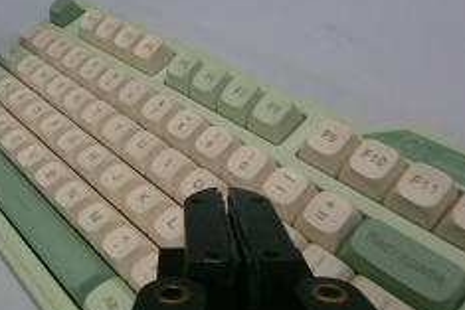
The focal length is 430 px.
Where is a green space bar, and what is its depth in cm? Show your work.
Position in the image: (68, 255)
Endpoints: (18, 232), (49, 204)
Size in the image = √((49 - 18)² + (232 - 204)²) = 42 px
True size ≈ 1.7 cm
Distance from the camera = focal length · true size / size in the image = 430 · 1.7 / 42 = 17.4 cm
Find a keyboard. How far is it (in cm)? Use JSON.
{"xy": [103, 121], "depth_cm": 21.2}
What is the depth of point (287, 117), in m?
0.18
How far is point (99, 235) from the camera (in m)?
0.17
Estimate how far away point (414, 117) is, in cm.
21.0
